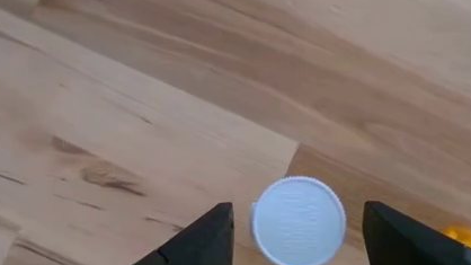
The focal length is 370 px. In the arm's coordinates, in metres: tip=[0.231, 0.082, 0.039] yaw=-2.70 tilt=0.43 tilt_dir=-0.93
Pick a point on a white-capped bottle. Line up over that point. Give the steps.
White-capped bottle: pixel (298, 222)
Spot straight below the gripper: (305, 215)
Offset right in the picture: about -0.002 m
Offset up in the picture: about -0.001 m
Picture right, in the arm's axes = (cos(yaw), sin(yaw)) = (cos(-2.70), sin(-2.70)) = (-0.904, -0.427)
Picture up, in the arm's axes = (-sin(yaw), cos(yaw)) = (0.427, -0.904)
Move = offset right * picture right + offset up * picture up = -0.002 * (-0.904, -0.427) + (-0.001) * (0.427, -0.904) = (0.001, 0.002) m
Target = tip + move = (0.231, 0.082) + (0.001, 0.002) = (0.232, 0.084) m
Distance to move = sqrt(0.001^2 + 0.002^2) = 0.002 m
Lined up before moving (within 0.02 m)? 0.002 < 0.02, so yes
